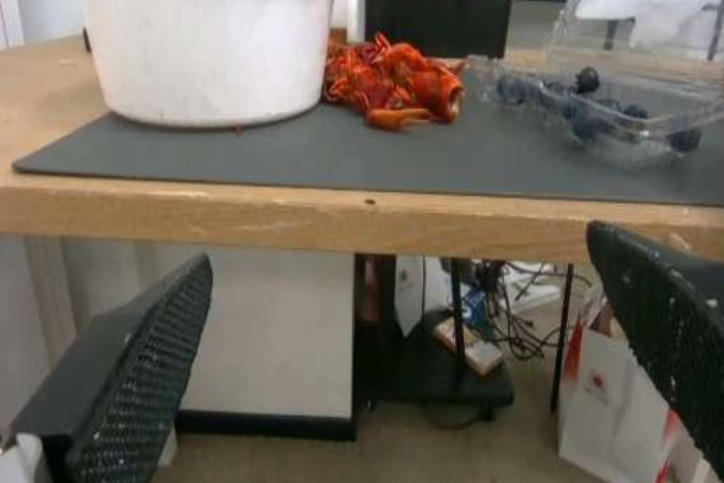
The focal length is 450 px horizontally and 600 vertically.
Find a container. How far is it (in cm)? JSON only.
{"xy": [206, 40], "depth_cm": 30.8}
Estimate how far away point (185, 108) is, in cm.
32.4
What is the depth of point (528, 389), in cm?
132.8
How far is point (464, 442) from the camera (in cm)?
117.1
